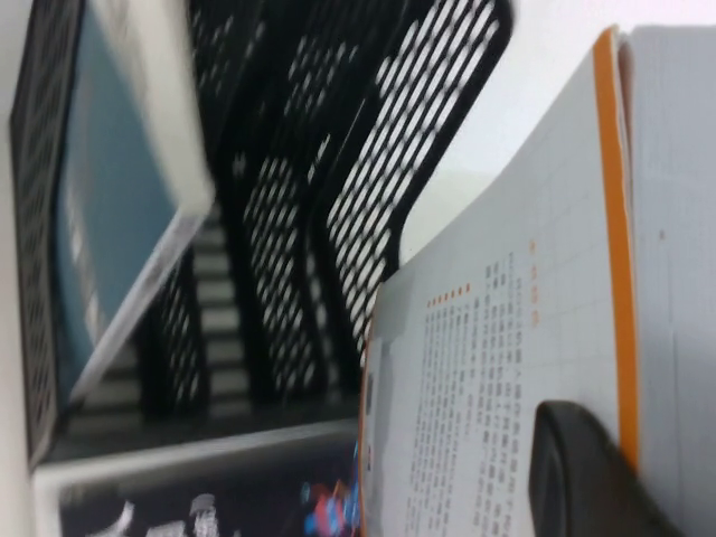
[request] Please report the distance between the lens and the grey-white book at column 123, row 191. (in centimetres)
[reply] 31.1
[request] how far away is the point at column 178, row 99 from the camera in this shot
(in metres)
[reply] 0.263
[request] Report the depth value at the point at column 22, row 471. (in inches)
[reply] 17.0
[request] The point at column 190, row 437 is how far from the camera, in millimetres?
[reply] 434
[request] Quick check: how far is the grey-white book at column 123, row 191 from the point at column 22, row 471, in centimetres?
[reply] 23.0
